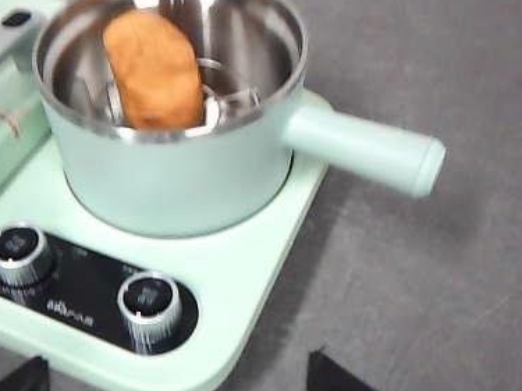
The potatoes at (153, 67) sits 259 mm from the gripper's fingertips.
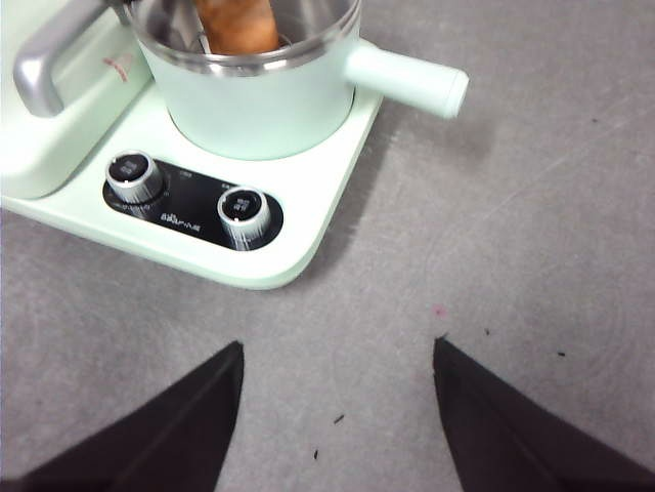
The wrinkled orange-brown potato at (237, 23) sits 264 mm from the gripper's fingertips.
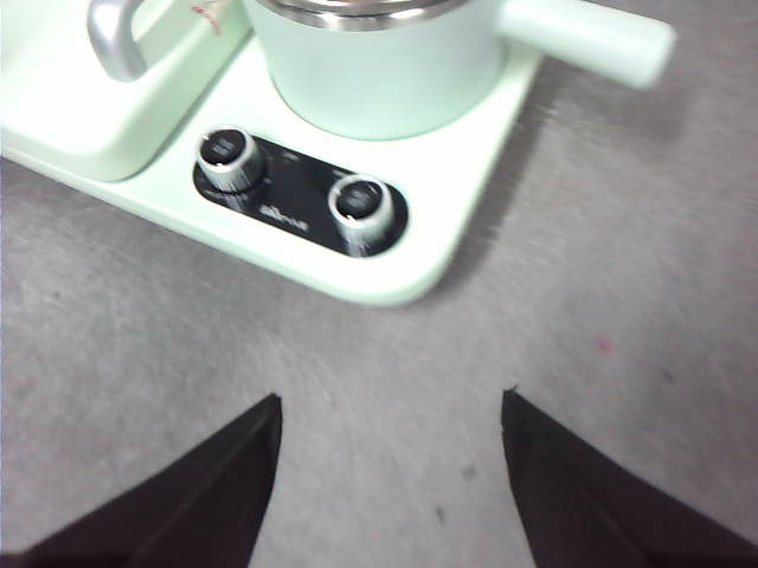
The steamer at (379, 71) sits 199 mm from the gripper's fingertips.
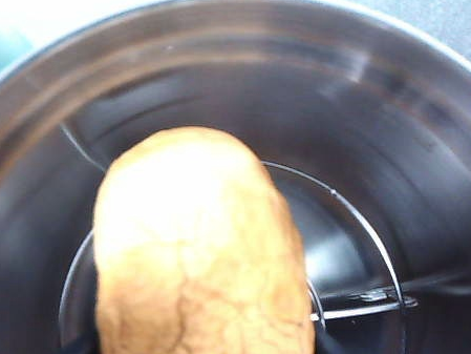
The orange-brown potato at (199, 314) sits 31 mm from the gripper's fingertips.
